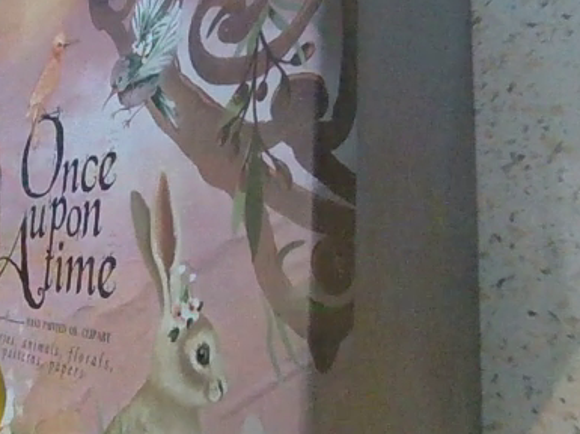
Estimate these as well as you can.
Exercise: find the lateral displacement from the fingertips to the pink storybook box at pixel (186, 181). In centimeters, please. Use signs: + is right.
-2.4

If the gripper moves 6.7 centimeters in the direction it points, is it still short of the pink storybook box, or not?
No

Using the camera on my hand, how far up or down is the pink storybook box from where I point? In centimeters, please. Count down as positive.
-0.5

